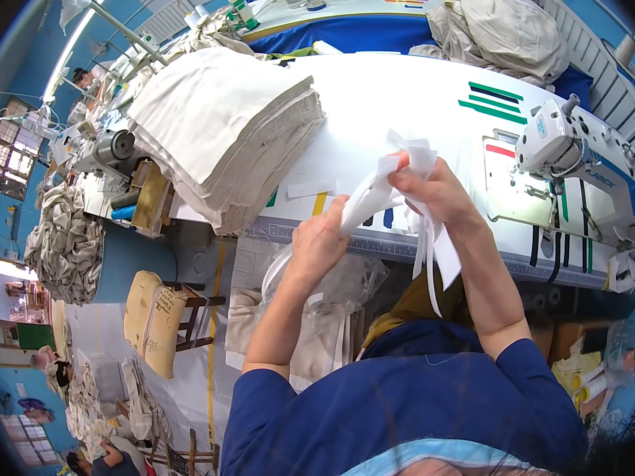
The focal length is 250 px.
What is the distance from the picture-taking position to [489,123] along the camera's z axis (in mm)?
392

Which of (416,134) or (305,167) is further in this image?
(305,167)

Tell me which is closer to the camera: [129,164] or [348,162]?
[348,162]

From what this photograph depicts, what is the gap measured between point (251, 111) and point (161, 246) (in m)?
1.447

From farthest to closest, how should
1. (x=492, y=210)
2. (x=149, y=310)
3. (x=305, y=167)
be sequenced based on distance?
(x=149, y=310) → (x=305, y=167) → (x=492, y=210)

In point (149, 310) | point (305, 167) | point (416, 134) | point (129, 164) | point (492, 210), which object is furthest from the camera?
point (149, 310)

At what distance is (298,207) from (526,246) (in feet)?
1.513

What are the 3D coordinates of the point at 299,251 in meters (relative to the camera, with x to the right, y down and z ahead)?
(-0.025, 0.018, 0.343)

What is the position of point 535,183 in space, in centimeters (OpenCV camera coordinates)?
(44.9, -11.7, 34.5)

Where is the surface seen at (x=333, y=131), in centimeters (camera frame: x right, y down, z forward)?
(3.1, -22.1, 47.3)

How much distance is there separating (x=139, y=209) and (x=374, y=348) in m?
0.678

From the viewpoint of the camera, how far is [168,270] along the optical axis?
53.89 inches

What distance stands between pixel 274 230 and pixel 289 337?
21.6cm

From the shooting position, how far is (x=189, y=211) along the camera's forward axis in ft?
1.839

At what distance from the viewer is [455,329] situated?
0.403 metres

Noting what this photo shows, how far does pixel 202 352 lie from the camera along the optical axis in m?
1.247

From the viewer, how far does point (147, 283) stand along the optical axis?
33.17 inches

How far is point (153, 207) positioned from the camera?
56.3cm

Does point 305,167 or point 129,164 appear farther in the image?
point 129,164

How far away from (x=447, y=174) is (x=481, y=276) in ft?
0.469

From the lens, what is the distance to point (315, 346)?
2.256 ft

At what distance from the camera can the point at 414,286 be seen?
0.588 meters

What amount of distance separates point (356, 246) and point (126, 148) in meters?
0.640
